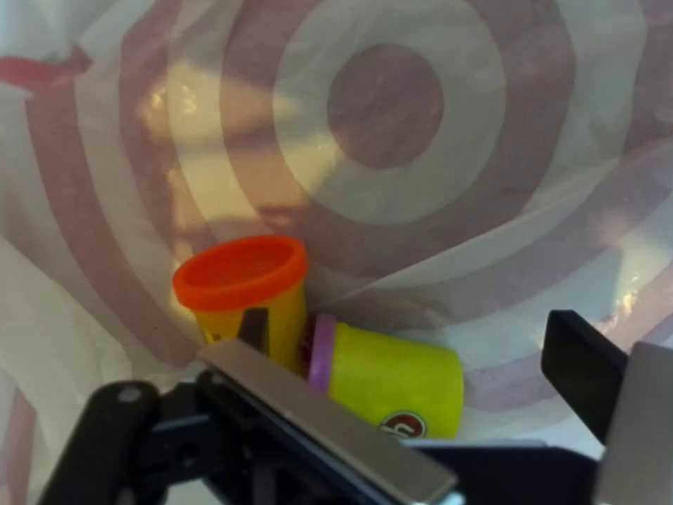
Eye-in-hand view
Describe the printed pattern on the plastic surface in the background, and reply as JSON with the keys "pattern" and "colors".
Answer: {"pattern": "concentric rings around a solid circle", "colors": ["faded red", "white"]}
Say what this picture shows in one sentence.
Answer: Two small yellow tubs, one with an orange lid and one with a purple lid, sit on a white plastic sheet or bag with faded red rings, with parts of a gripper in front of them.
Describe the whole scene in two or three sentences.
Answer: A crinkled white plastic surface printed with faded red rings fills the background, with a patch of warm light on it. Near the lower middle are two tubs: a yellow one with an orange lid standing up and a yellow-green one with a purple lid lying on its side. Black and grey parts of a gripper cover the bottom and right of the view.
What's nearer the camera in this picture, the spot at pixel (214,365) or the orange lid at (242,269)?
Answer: spot at pixel (214,365)
